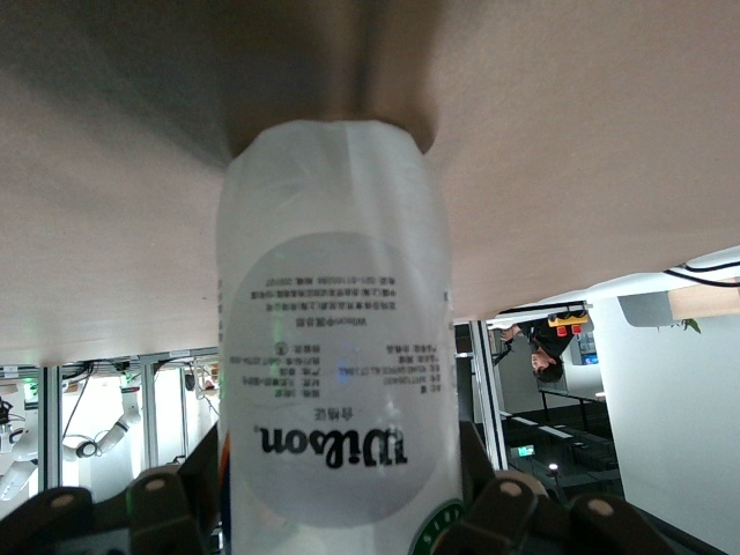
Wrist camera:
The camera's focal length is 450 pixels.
> How far does the camera sit from the surface at (x=439, y=199)? (Unit: centimeters)
12.8 cm or so.
> Looking at this photo, what's the depth of the surface at (x=251, y=230)? (Unit: centimeters)
11.1 cm from the camera.
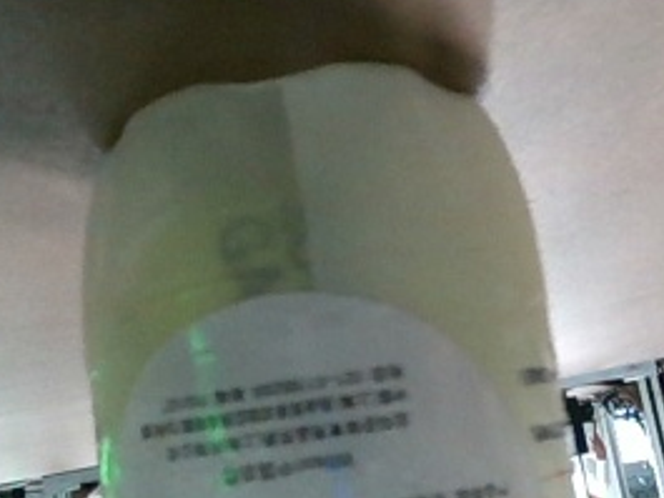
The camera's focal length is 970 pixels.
> How far does the camera sit from the surface at (x=316, y=339)? (Unit: centimeters)
12.3 cm or so.
> Looking at this photo, what's the depth of the surface at (x=191, y=436)? (Unit: centimeters)
12.5 cm from the camera.
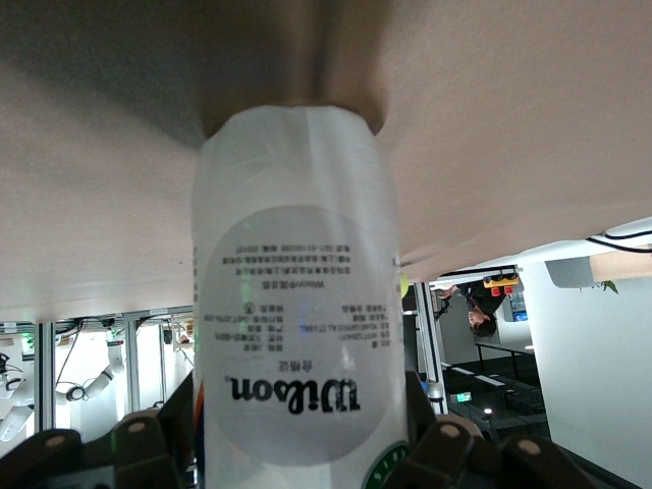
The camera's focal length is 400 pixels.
> How far does the camera sit from the surface at (x=227, y=420)? (Unit: centimeters)
10.2 cm or so.
> Looking at this photo, what's the depth of the surface at (x=125, y=175)? (Unit: centimeters)
15.2 cm from the camera.
